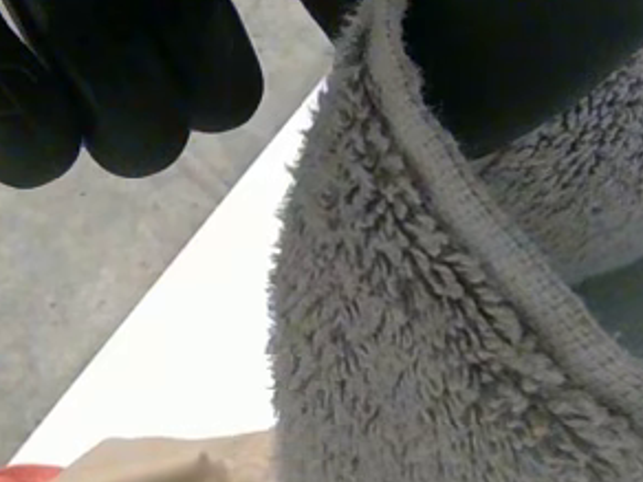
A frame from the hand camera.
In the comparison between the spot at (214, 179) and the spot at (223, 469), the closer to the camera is the spot at (223, 469).
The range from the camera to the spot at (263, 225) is 60.0 centimetres.
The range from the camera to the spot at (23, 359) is 59.6 centimetres.
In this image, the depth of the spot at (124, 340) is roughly 59.8 centimetres.
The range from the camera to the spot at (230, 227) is 62.7 centimetres.
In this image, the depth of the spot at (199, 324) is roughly 55.3 centimetres.
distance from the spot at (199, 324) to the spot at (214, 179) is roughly 16.7 centimetres
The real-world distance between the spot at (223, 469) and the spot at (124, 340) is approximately 27.3 centimetres.
